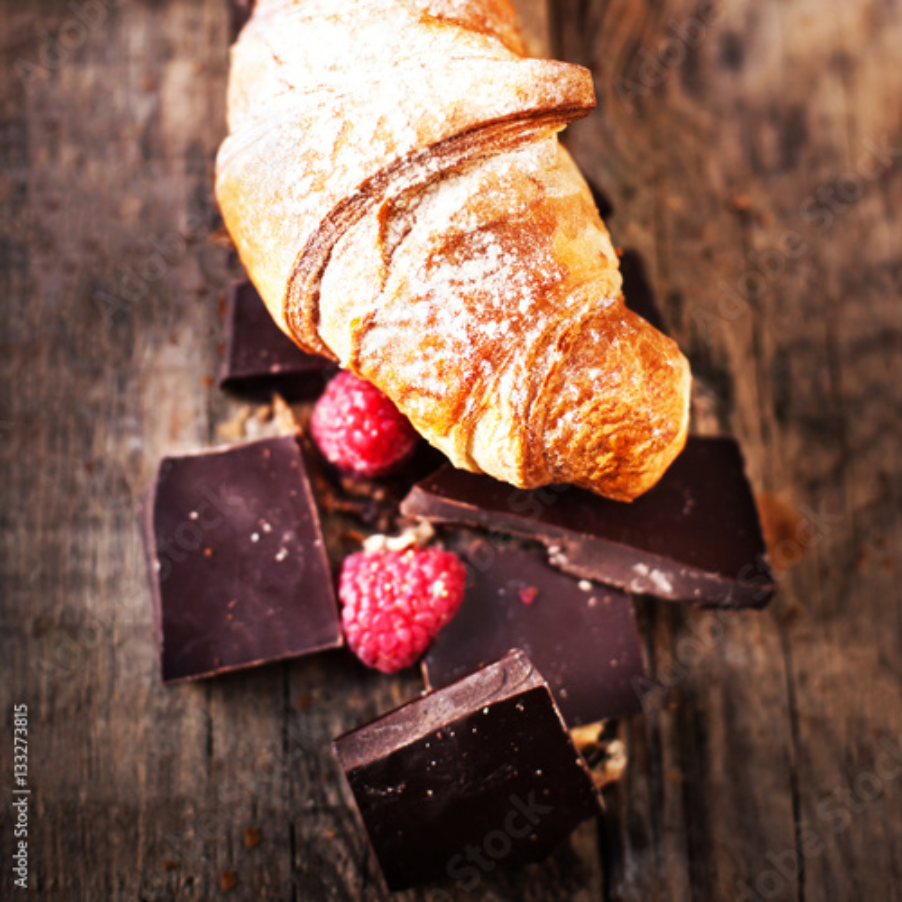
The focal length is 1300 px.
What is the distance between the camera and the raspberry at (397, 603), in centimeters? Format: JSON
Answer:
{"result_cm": 19.6}
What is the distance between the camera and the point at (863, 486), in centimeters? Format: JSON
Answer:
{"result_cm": 23.0}
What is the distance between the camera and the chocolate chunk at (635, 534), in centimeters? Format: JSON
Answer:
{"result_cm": 20.3}
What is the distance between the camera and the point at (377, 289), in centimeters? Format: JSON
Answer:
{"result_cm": 17.7}
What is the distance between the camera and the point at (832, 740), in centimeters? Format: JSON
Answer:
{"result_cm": 21.9}
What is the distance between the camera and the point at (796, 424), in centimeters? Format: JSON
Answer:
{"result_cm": 23.1}
